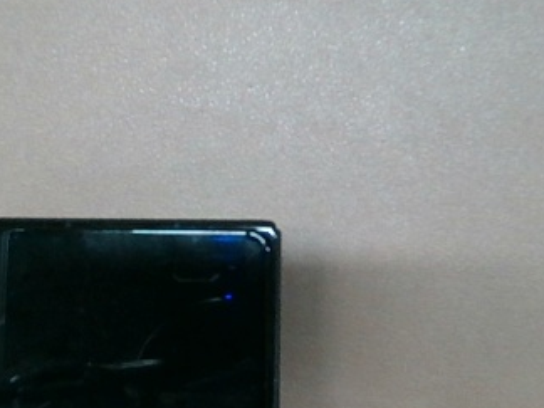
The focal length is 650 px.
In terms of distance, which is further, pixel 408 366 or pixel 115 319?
pixel 408 366

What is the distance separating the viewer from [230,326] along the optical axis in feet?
0.447

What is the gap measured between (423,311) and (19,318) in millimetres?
94

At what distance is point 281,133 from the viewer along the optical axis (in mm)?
155

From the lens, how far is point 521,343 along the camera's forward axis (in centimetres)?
16.0

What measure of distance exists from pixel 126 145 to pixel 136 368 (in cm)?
5.2

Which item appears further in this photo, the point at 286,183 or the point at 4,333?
the point at 286,183

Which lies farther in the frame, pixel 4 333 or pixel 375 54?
pixel 375 54

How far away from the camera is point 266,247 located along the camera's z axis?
0.447ft

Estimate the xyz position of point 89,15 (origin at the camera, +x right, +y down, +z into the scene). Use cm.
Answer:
(-4.3, -4.4, 15.2)

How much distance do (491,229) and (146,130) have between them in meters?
0.085

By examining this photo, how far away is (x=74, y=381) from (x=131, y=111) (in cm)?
6.3

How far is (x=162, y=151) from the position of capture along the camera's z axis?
0.504 ft

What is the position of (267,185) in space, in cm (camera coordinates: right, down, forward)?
(-0.1, -0.4, 15.6)

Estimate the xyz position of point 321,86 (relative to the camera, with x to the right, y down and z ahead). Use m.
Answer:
(0.011, -0.027, 0.156)

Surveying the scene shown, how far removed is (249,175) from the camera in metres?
0.155

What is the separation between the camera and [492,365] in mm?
160

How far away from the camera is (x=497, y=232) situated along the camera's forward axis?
0.159 meters

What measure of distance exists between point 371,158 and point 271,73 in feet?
0.102

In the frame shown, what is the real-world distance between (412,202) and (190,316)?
0.060 m

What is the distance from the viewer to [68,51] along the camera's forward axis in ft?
0.497
